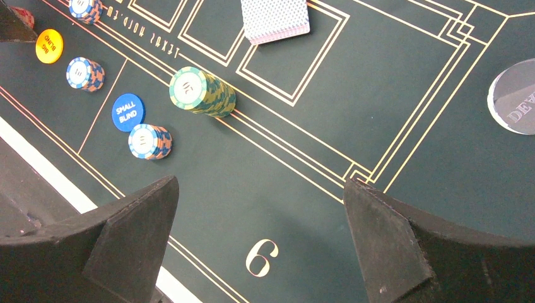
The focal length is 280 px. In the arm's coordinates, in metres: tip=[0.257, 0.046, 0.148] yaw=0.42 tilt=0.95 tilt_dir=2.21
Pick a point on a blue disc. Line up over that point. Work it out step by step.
Blue disc: pixel (129, 107)
Going straight down, the gripper lands at: (301, 175)
Error right in the picture ≈ -0.218 m
Error up in the picture ≈ 0.083 m
Picture right, in the arm's axes = (cos(yaw), sin(yaw)) = (cos(0.42), sin(0.42)) = (0.913, 0.408)
Picture up, in the arm's axes = (-sin(yaw), cos(yaw)) = (-0.408, 0.913)
Move = error right * picture right + error up * picture up = -0.218 * (0.913, 0.408) + 0.083 * (-0.408, 0.913) = (-0.233, -0.013) m
New position = tip + move = (0.257, 0.046) + (-0.233, -0.013) = (0.024, 0.033) m
Length of the move = sqrt((-0.233)^2 + (-0.013)^2) = 0.233 m
Lined up before the move (within 0.02 m)? 0.233 >= 0.02, so no
